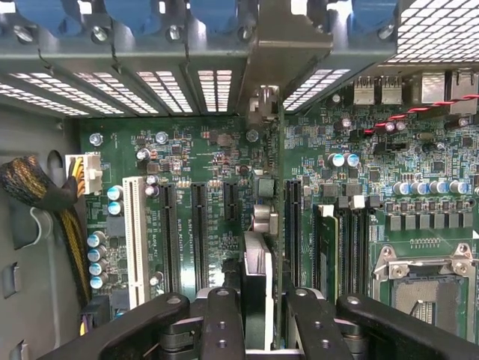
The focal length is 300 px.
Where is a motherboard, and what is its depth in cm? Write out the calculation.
Location: (198, 169)
Edge pixels: (87, 212), (472, 225)
Apparent size = √((472 - 87)² + (225 - 212)²) = 385 px
Real size ≈ 25.9 cm
Depth = focal length · real size / apparent size = 300 · 25.9 / 385 = 20.2 cm
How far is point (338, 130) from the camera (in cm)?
19.6
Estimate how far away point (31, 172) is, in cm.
12.3
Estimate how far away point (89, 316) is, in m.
0.17
